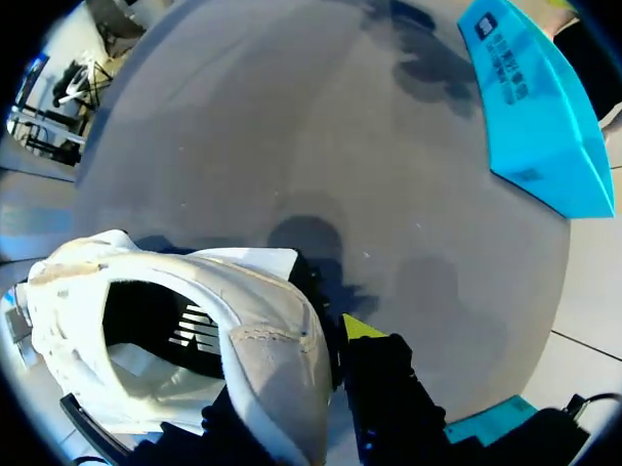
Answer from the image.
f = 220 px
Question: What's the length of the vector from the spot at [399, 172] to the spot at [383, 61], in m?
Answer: I'd say 0.152 m.

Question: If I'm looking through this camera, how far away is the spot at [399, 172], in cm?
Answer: 19.4 cm or so.

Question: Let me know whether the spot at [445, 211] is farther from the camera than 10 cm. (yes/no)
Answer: yes

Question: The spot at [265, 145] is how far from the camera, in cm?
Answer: About 19.4 cm.

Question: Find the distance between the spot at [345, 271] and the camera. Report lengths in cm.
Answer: I'd say 19.6 cm.

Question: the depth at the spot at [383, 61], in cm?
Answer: Depth: 19.2 cm.

